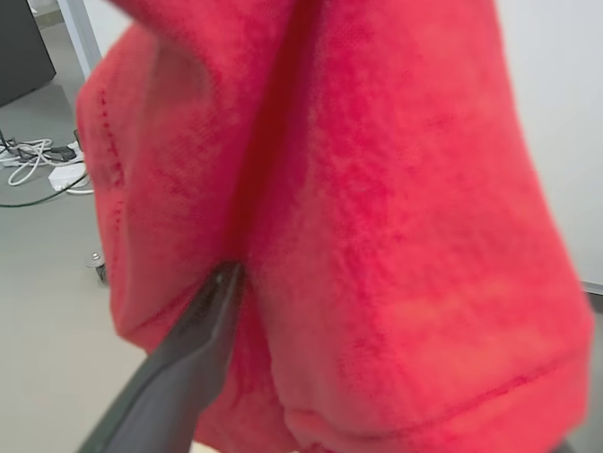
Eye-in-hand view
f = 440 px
The depth of point column 283, row 57 is 72mm.
The camera sees point column 468, row 208 at a depth of 64mm.
The camera sees point column 109, row 447 at a depth of 62mm.
The distance of point column 468, row 208 from point column 39, row 215 is about 1219mm.
From the camera's viewpoint, the closer of point column 57, row 58 and point column 569, row 84 is point column 569, row 84.
The direct distance between point column 569, row 84 and point column 109, row 447 works out to 605mm.
